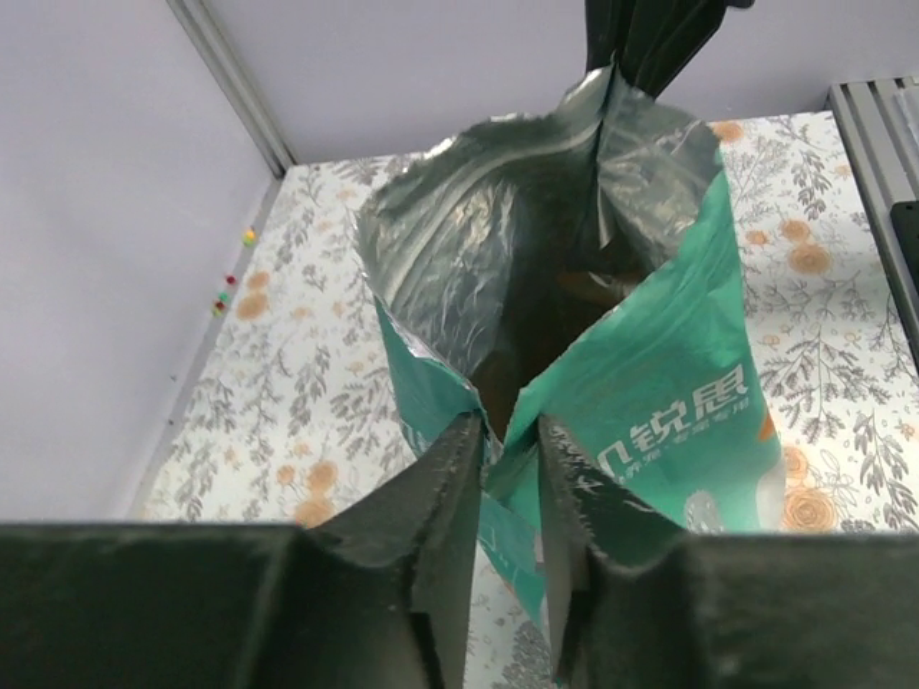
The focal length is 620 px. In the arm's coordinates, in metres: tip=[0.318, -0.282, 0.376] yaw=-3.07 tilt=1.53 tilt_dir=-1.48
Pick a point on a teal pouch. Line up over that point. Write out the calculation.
Teal pouch: pixel (503, 237)
Where the gripper would land: (621, 683)
Offset right in the image ≈ -0.004 m
Offset up in the image ≈ 0.079 m
Image right, in the arm's axes = (cos(yaw), sin(yaw)) = (cos(-3.07), sin(-3.07)) = (-0.997, -0.072)
Image up, in the arm's axes = (-sin(yaw), cos(yaw)) = (0.072, -0.997)
Move = offset right × image right + offset up × image up = -0.004 × (-0.997, -0.072) + 0.079 × (0.072, -0.997) = (0.010, -0.078) m
Goal = tip + move = (0.318, -0.282) + (0.010, -0.078) = (0.328, -0.360) m
Distance to move = √(0.010² + (-0.078)²) = 0.079 m
Lined up to begin with (within 0.02 m)? 0.079 ≥ 0.02, so no
